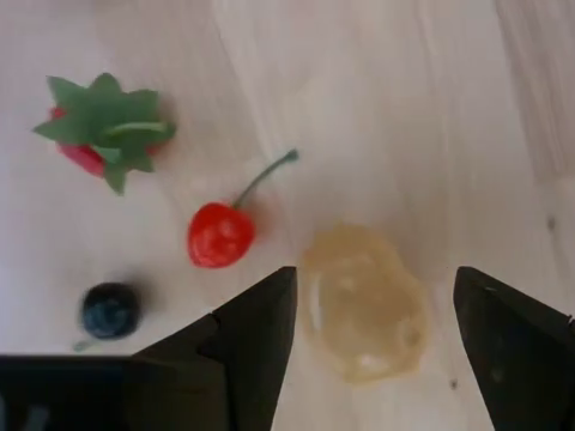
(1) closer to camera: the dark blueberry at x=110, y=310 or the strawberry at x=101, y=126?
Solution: strawberry
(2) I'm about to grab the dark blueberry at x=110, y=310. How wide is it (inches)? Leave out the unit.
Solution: 0.9
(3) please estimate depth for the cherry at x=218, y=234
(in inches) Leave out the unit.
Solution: 5.4
